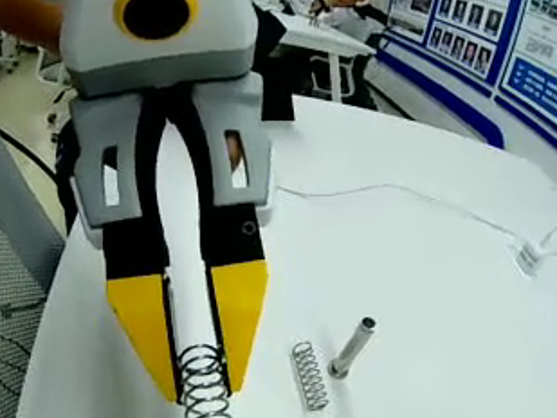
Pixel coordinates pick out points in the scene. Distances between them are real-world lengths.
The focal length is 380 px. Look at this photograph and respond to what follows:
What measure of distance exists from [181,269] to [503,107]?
9.561 feet

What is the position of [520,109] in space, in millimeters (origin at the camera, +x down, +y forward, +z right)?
(-764, 2278, 1757)

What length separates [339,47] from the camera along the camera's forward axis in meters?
2.083

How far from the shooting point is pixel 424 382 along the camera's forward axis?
0.275 m

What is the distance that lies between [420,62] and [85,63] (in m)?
4.007

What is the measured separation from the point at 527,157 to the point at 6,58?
4.826m

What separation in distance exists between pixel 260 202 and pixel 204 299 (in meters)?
0.178

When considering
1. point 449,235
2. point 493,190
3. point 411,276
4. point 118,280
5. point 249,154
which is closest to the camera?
point 118,280

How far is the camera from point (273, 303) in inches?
12.20

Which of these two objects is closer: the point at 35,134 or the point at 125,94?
the point at 125,94

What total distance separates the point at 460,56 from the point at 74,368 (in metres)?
3.535

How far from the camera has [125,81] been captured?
14.0 cm

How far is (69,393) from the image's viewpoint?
7.72 inches

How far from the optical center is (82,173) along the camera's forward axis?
0.134 metres

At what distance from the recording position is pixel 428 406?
25.6cm

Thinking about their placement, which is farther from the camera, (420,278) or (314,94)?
(314,94)

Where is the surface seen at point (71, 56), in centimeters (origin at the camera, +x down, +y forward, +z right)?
(-6.1, 12.1, -7.5)

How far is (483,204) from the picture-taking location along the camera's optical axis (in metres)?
0.607

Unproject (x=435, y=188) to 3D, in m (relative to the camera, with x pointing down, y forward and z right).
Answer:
(-0.040, 0.595, 0.261)

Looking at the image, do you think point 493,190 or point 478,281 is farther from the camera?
point 493,190

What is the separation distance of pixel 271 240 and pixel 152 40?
273 mm

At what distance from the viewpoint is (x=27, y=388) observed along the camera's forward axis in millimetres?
190

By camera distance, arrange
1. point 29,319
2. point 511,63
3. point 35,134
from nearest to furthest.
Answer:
point 29,319 < point 35,134 < point 511,63
